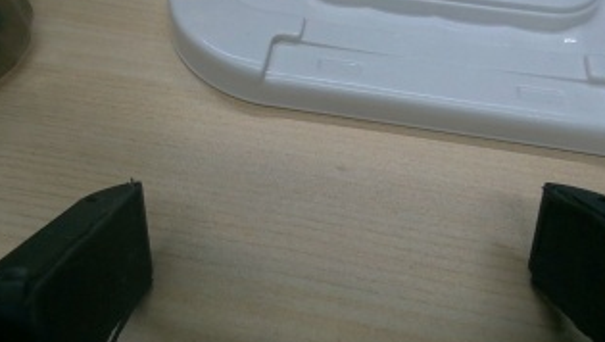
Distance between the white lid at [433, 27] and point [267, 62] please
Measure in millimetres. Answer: Around 52 mm
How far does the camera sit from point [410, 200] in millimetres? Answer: Around 107 mm
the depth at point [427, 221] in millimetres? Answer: Around 104 mm
